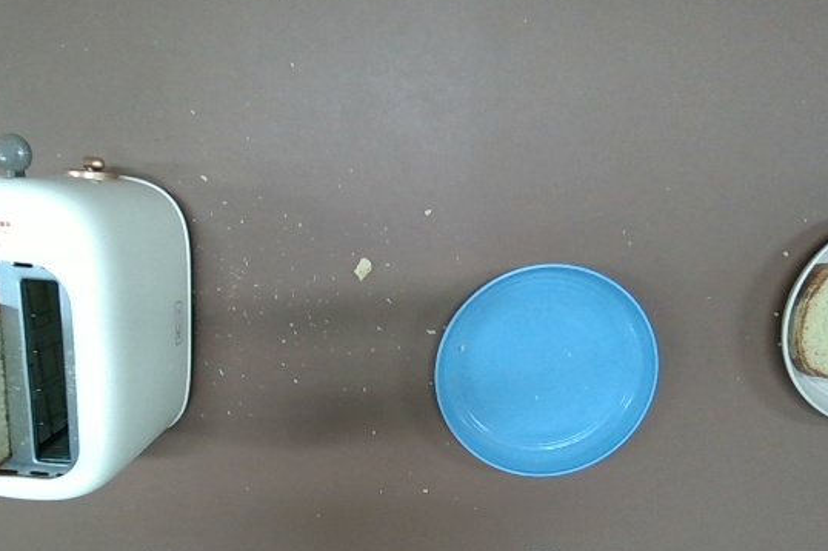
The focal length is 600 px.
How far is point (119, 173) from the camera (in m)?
0.52
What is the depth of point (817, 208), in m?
0.51
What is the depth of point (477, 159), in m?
0.51
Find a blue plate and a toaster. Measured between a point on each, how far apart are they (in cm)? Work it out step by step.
Blue plate: pixel (547, 363), depth ≈ 54.6 cm
Toaster: pixel (82, 250), depth ≈ 37.5 cm
Offset across the image ≈ 34.6 cm
Depth offset = 54.6 - 37.5 = 17.1 cm
Total distance = sqrt(offset across the image^2 + depth offset^2) = sqrt(34.6^2 + 17.1^2) = 38.6 cm
